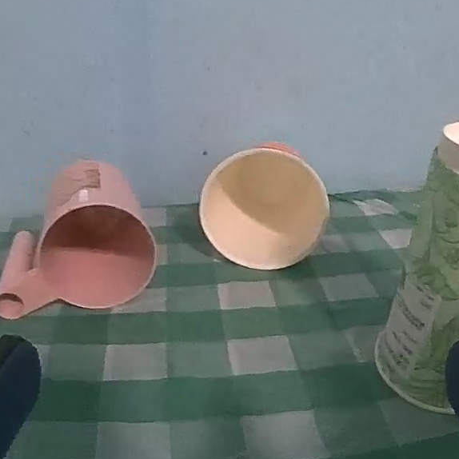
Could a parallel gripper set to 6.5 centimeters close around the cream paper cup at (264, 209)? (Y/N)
N
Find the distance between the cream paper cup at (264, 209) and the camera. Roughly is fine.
about 38 centimeters
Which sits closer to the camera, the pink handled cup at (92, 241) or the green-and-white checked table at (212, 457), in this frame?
the green-and-white checked table
